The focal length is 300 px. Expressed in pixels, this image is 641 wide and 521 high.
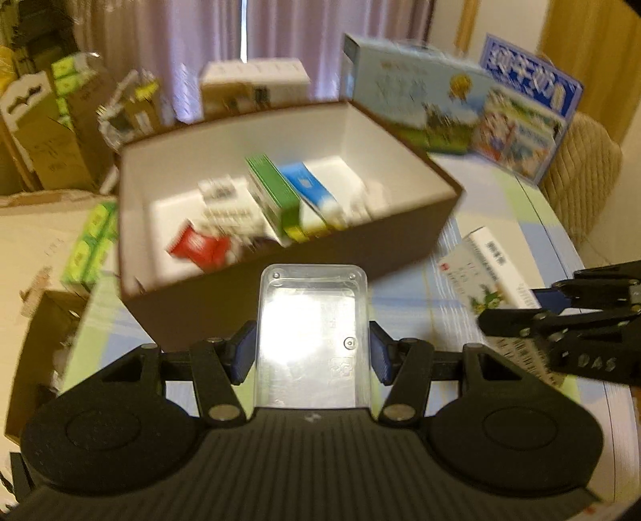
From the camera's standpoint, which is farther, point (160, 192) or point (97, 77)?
point (97, 77)

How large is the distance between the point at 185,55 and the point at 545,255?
1.631 m

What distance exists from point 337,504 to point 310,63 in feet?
5.047

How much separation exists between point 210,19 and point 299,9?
1.387 feet

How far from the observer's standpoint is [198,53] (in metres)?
1.164

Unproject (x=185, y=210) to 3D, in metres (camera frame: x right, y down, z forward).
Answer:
(-0.182, -0.063, 0.399)

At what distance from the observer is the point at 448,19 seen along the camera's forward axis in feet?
2.633

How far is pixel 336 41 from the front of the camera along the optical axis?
3.780 feet

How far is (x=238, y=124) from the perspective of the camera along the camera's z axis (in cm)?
37.4

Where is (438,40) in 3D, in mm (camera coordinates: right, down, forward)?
(525, -890, 926)

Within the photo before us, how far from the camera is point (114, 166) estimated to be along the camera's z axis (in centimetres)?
98.7

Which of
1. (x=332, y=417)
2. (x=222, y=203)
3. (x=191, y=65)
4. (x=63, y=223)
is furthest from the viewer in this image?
(x=191, y=65)

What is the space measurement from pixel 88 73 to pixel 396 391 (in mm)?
1408

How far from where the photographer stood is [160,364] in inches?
3.23

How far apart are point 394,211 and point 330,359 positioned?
0.162 meters

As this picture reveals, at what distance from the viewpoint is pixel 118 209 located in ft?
0.774

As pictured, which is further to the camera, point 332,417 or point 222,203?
point 222,203

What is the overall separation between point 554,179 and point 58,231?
58.96 inches

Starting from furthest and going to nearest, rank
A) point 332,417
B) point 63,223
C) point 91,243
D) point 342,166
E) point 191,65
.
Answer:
point 191,65 → point 63,223 → point 91,243 → point 342,166 → point 332,417

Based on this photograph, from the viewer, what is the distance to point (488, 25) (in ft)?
1.882

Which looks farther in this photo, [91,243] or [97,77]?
[97,77]

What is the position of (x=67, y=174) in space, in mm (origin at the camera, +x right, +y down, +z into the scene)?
(-890, -292, 785)

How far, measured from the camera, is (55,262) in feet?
2.068
